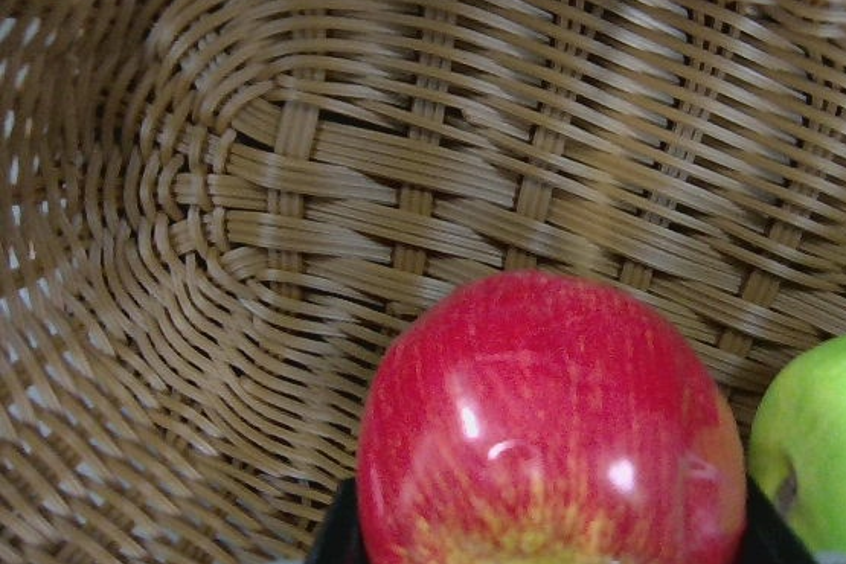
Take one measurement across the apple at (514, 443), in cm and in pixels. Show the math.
Actual size ≈ 7.3 cm
Edges: (360, 443), (740, 443)
Apparent size = 740 - 360 = 380 px
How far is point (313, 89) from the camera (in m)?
0.176
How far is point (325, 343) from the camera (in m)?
0.194
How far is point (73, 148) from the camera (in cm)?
17.9
